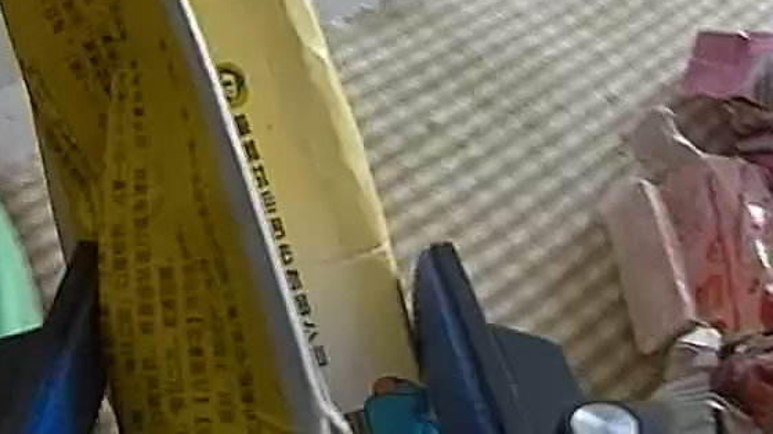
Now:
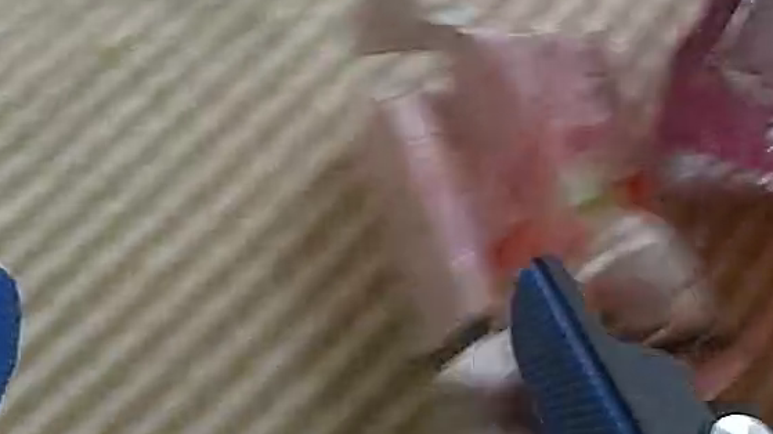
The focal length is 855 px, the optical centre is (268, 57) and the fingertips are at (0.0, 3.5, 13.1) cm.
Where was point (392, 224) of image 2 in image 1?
[627, 269]
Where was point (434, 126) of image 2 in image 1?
[664, 208]
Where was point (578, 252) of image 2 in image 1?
[756, 288]
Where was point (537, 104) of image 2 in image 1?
[736, 200]
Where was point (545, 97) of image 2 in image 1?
[741, 197]
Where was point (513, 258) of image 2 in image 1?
[708, 296]
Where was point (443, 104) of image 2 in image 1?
[668, 196]
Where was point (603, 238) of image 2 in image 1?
out of view
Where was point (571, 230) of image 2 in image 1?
[751, 275]
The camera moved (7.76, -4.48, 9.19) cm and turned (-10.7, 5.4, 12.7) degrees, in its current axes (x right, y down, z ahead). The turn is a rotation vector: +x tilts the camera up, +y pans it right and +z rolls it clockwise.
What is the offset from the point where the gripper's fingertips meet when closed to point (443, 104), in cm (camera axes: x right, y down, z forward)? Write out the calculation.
Match in image 1: (668, 196)
Lens distortion: significant, but it mostly cancels in the depth
Corrected for the turn = (668, 196) rotated by (10.7, -5.4, -12.7) degrees = (575, -44)
Shift in y = -44 - 104 = -148 px
Pixels from centre = -44 - 57 = -101 px
Depth = (focal length × move down - pixels from centre × move ahead) / shift = (855 × (-4.48) - (-101) × 9.19) / (-148) = (-3830.4 - (-928.19)) / (-148) = -2902.21 / (-148) = 19.6 cm
Right of the camera = (x - centre x) × depth / focal length = (443 - 268) × 19.6 / 855 = 4.0 cm
Down from the camera = (y - centre y) × depth / focal length = (104 - 57) × 19.6 / 855 = 1.1 cm
From the fingertips = (right, down, depth) - fingertips = (4.0, 1.1, 19.6) - (0.0, 3.5, 13.1) = (4.0, -2.4, 6.5) cm
Would closing now pinch that exact spot? no
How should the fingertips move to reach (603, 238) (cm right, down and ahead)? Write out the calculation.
Match in image 1: out of view, so can't triangulate
Depth ≈ 16.2 cm
Right of the camera ≈ 6.8 cm
Down from the camera ≈ 3.7 cm
From the fingertips = (right, down, depth) - fingertips = (6.8, 3.7, 16.2) - (0.0, 3.5, 13.1) = (6.8, 0.2, 3.1) cm
Would closing now pinch that exact spot? no
